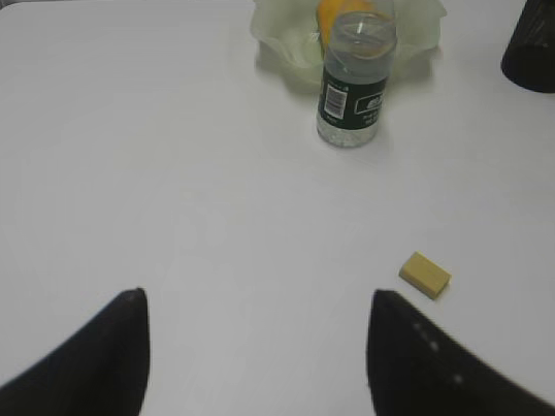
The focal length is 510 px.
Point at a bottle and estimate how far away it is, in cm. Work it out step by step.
Location: (359, 58)
Edge pixels: (328, 46), (393, 58)
Apparent span = √((393 - 328)² + (58 - 46)²) = 66 px
True span ≈ 5.5 cm
Distance from the camera = focal length · true span / apparent span = 510 · 5.5 / 66 = 42.5 cm
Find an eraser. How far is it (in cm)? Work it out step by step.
Location: (418, 270)
Edge pixels: (416, 287), (433, 263)
Apparent span = √((433 - 416)² + (287 - 263)²) = 29 px
True span ≈ 2.3 cm
Distance from the camera = focal length · true span / apparent span = 510 · 2.3 / 29 = 40.4 cm
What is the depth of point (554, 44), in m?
0.506
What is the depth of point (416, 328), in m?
0.096
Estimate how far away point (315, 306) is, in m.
0.375
